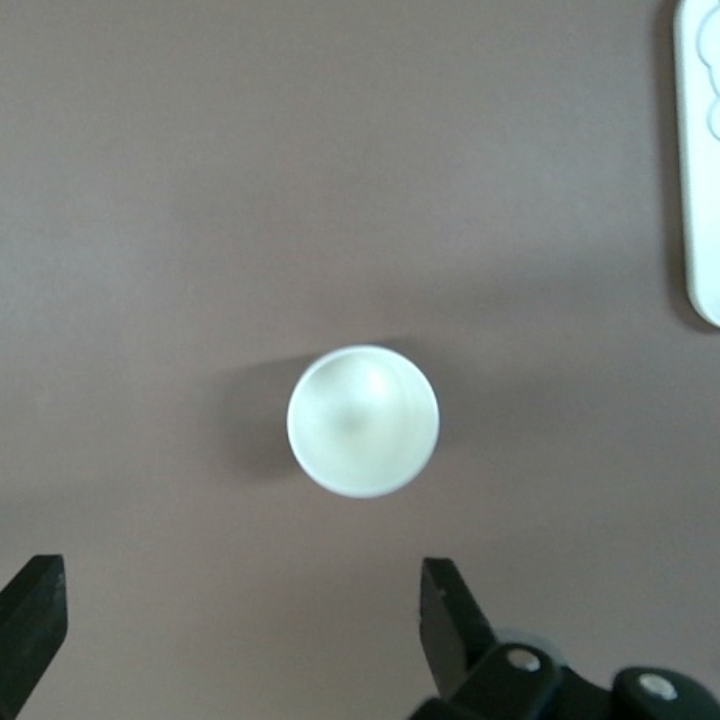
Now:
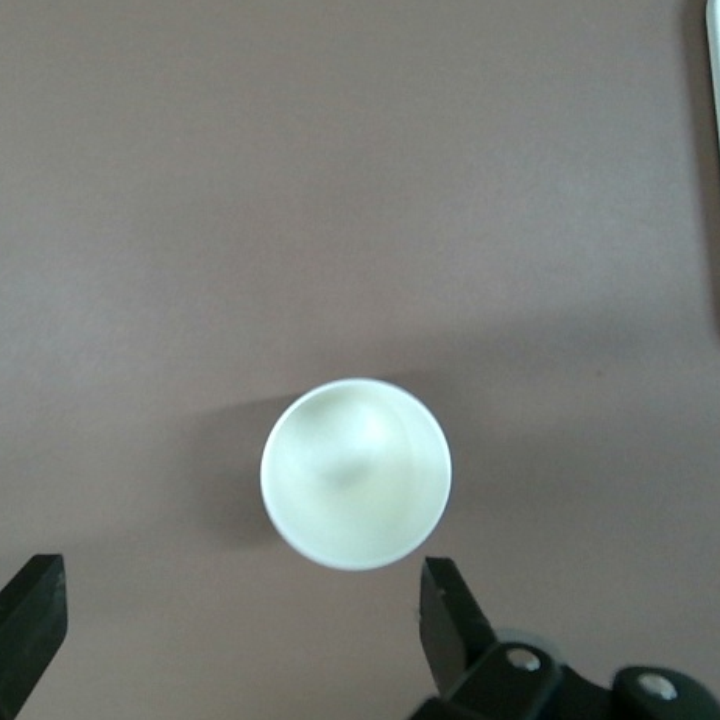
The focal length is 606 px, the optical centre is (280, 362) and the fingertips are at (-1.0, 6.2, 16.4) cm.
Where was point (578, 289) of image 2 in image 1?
[552, 265]
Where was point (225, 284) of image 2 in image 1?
[251, 261]
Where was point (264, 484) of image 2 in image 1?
[289, 430]
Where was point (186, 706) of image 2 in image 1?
[221, 607]
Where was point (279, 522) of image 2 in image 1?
[302, 460]
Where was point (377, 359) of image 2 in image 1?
[380, 323]
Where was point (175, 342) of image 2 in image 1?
[209, 310]
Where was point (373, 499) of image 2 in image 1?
[376, 440]
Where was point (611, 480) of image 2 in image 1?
[575, 426]
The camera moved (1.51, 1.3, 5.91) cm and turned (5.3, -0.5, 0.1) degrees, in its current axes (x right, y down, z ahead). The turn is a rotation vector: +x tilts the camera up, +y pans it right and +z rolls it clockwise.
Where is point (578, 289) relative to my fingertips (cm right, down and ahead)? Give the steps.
In image 1: (552, 265)
Lens distortion: small
Without the rotation = (552, 265) rotated by (-5.3, 0.5, -0.1) degrees = (555, 321)
Shift in y = 321 − 289 = 32 px
Pixels from centre = 321 − 362 = -41 px
Depth = (focal length × move down − pixels from centre × move ahead) ÷ shift = (606 × 1.3 − (-41) × 5.91) ÷ 32 = (787.8 − (-242.31)) ÷ 32 = 1030.11 ÷ 32 = 32.2 cm
Right of the camera ≈ 16.0 cm
Down from the camera ≈ -3.9 cm
Offset = (right, down, depth) − fingertips = (16.0, -3.9, 32.2) − (-1.0, 6.2, 16.4) = (17.0, -10.1, 15.8) cm
Between the fingers? no
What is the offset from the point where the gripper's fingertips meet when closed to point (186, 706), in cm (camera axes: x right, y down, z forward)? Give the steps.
In image 1: (221, 607)
Lens distortion: small
Without the rotation = (221, 607) rotated by (-5.3, 0.5, -0.1) degrees = (224, 675)
Shift in x = 224 − 186 = 38 px
Pixels from centre = 224 − 280 = -56 px
Depth = (focal length × move right − pixels from centre × move ahead) ÷ shift = (606 × 1.51 − (-56) × 5.91) ÷ 38 = (915.06 − (-330.96)) ÷ 38 = 1246.02 ÷ 38 = 32.8 cm
Right of the camera ≈ -5.2 cm
Down from the camera ≈ 18.8 cm
Offset = (right, down, depth) − fingertips = (-5.2, 18.8, 32.8) − (-1.0, 6.2, 16.4) = (-4.2, 12.6, 16.4) cm
Between the fingers? no
